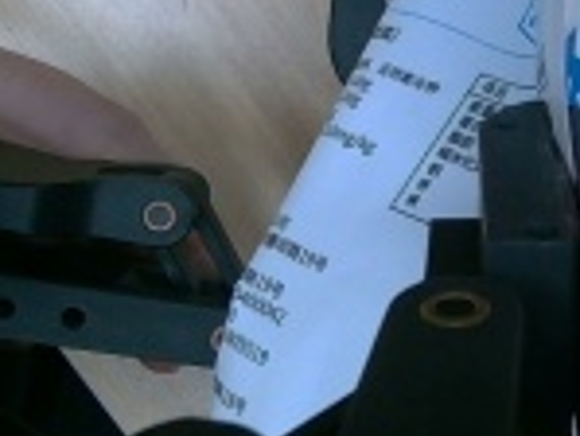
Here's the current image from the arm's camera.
The distance from the surface at (21, 262) to the surface at (507, 301) is 0.092 m.
The nearer to the camera, of the surface at (130, 25) and the surface at (507, 301), is the surface at (507, 301).
Seen from the camera, the surface at (52, 212) lies at a depth of 0.135 m.
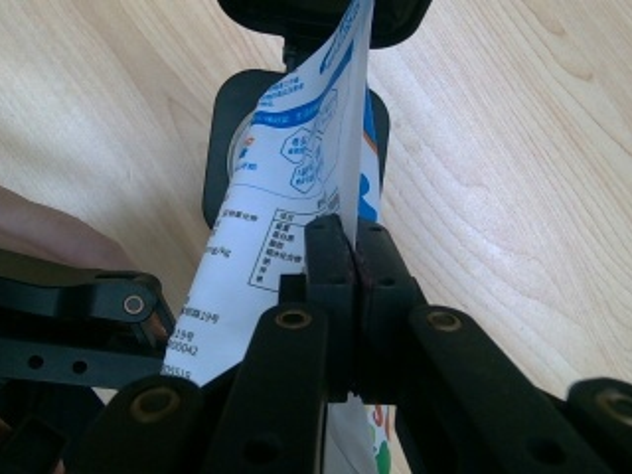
The distance from the surface at (552, 236) to the surface at (597, 149) is 0.062 m.
The nearer to the camera, of the surface at (597, 149) and the surface at (342, 423), is the surface at (342, 423).
Seen from the camera, the surface at (552, 236) lies at a depth of 0.271 m.
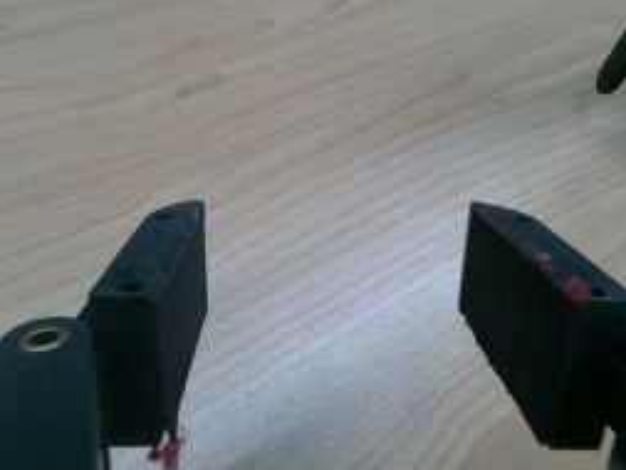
The distance from the surface at (65, 367) to the surface at (377, 13) is 0.271 m.
The nearer to the camera, of the surface at (377, 13) and the surface at (540, 199), is the surface at (540, 199).
Seen from the camera, the surface at (389, 369) lies at a depth of 0.143 m.
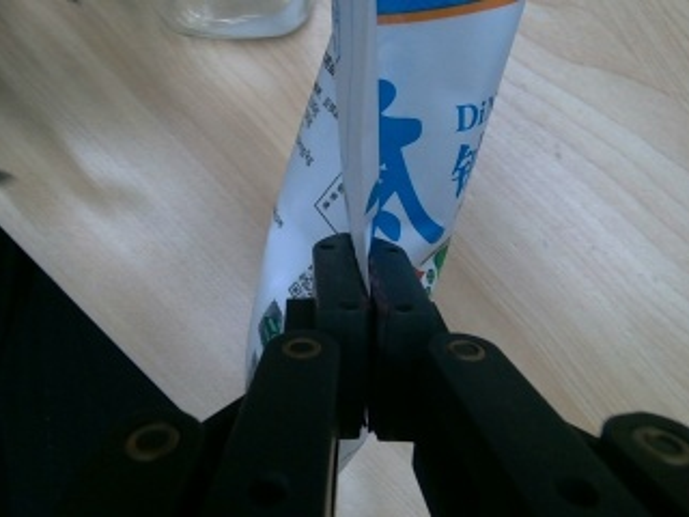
The distance from the surface at (560, 121) to the surface at (444, 199) is 0.128 m.
The nearer to the camera, of the surface at (13, 423) and the surface at (158, 95), is the surface at (158, 95).
Seen from the camera, the surface at (649, 371) lies at a depth of 0.228 m.
